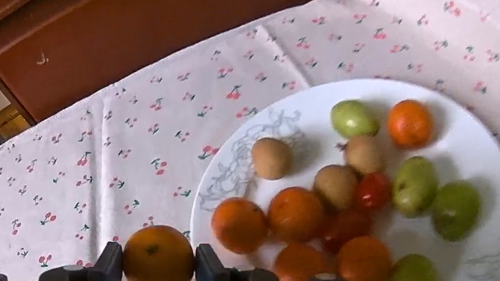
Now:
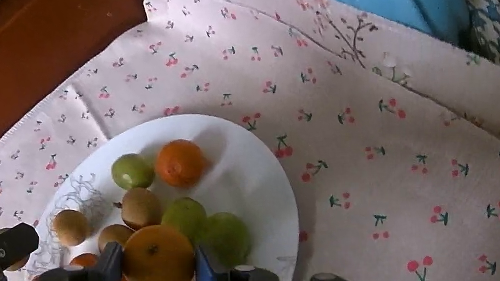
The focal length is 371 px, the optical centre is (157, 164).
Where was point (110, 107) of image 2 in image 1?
[311, 57]
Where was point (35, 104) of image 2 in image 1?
[215, 34]
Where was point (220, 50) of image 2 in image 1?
[432, 40]
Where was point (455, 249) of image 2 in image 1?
out of view
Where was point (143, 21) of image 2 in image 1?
out of view
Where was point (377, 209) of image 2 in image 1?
out of view
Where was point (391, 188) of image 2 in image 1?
out of view
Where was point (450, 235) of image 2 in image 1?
out of view
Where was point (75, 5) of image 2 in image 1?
out of view
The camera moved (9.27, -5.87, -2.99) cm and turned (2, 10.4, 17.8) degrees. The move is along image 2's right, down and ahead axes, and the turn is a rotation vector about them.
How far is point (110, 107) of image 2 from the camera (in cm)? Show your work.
Same point in image 1: (311, 57)
Lens distortion: too large to triangulate
Depth by eye: about 35.4 cm
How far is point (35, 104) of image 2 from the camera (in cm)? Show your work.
Same point in image 1: (215, 34)
Lens distortion: too large to triangulate
Depth by eye: about 42.5 cm
